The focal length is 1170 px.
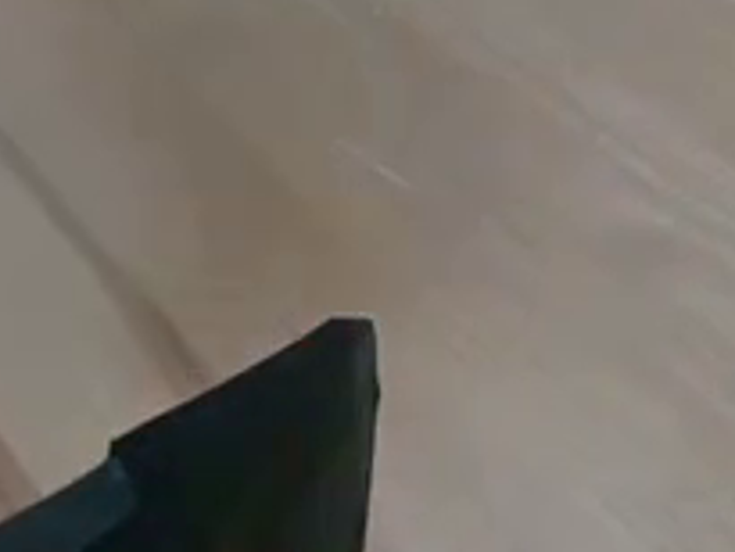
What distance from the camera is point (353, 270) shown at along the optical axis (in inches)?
12.21

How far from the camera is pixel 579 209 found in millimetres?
310

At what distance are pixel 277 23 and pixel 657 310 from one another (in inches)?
5.82

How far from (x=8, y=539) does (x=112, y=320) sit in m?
0.249

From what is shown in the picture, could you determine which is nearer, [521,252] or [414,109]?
[521,252]

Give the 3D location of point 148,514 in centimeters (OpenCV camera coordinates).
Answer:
(-1.2, 1.3, 7.0)

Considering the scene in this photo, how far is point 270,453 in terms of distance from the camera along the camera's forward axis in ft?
0.255

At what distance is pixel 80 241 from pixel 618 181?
146mm

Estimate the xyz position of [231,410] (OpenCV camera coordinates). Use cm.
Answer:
(-0.9, 0.9, 8.5)

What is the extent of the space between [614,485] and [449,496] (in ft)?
0.126

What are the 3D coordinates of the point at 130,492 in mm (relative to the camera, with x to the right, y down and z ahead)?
(-14, 13, 73)

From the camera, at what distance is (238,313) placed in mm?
309

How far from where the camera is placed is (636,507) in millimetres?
268

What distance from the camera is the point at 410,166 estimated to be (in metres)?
0.324

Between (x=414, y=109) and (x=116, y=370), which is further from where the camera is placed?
(x=414, y=109)

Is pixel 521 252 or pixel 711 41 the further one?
pixel 711 41

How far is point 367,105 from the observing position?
0.337m

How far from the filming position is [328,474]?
0.088 metres

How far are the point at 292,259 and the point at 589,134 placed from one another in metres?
0.089

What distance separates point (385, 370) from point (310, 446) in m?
0.213

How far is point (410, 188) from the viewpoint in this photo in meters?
0.320
